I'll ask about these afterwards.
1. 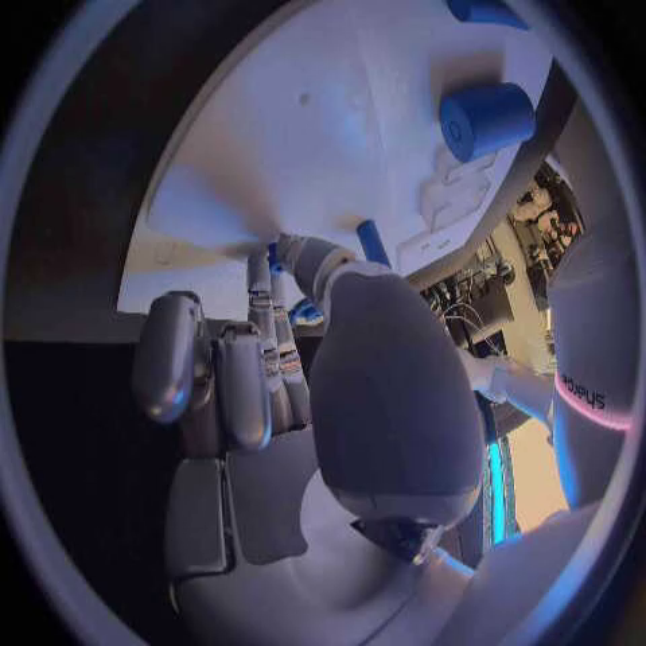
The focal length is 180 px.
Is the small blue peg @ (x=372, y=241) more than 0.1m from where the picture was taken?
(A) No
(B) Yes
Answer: B
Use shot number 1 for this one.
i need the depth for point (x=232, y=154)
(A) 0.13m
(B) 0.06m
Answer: B
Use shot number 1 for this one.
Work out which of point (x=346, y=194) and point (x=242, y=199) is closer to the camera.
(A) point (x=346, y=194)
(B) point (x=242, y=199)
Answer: B
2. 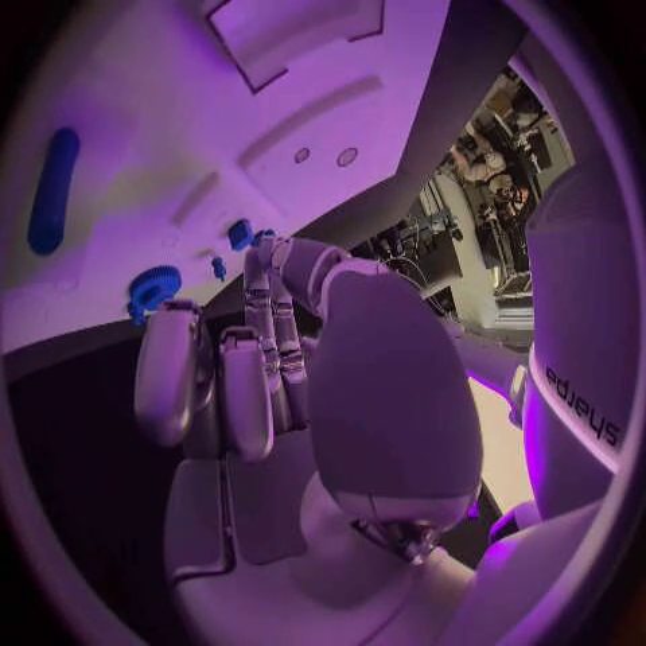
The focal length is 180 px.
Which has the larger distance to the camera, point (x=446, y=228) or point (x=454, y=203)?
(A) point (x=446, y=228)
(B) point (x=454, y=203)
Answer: B
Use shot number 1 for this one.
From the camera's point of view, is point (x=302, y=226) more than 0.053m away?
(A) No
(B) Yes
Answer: B
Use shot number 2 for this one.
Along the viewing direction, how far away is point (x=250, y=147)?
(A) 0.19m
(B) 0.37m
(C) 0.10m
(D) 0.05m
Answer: C
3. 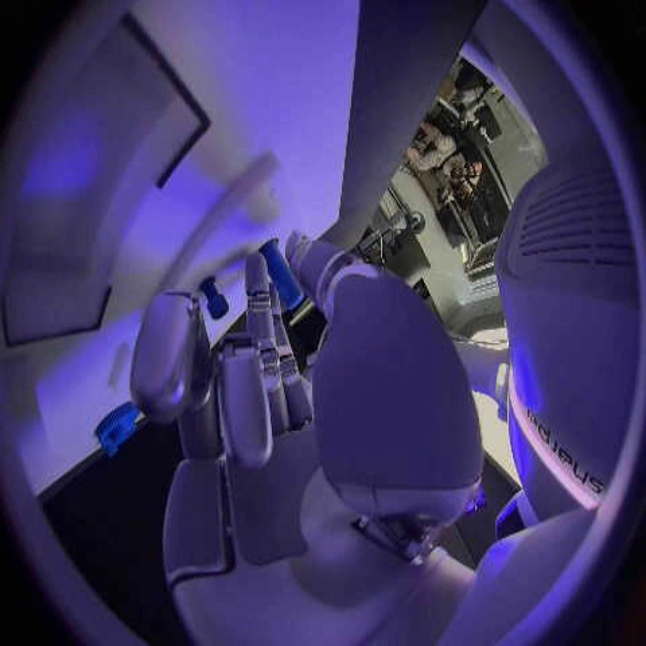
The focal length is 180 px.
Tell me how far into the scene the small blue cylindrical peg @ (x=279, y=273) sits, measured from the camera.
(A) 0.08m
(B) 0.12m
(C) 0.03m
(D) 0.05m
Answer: B
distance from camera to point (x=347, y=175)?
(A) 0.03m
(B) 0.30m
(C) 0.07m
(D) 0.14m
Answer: D
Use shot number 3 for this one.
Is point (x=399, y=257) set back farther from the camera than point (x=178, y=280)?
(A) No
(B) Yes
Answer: B
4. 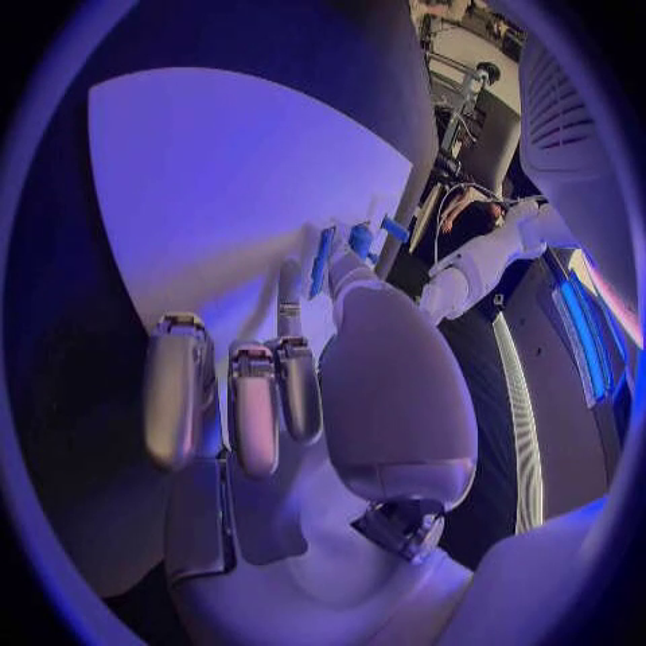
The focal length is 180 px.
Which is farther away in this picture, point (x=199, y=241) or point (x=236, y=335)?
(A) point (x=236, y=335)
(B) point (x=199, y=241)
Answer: A
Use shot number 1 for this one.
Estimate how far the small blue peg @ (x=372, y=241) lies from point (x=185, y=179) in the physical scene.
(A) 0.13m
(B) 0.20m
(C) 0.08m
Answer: A
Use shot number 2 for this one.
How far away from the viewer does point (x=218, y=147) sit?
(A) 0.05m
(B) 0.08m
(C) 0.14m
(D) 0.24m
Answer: B
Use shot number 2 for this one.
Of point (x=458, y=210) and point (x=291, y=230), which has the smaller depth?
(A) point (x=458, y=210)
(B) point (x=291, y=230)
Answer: B
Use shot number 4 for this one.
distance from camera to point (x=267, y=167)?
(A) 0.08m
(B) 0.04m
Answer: A
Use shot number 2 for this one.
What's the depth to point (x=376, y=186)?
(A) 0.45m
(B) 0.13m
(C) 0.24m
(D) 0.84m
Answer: C
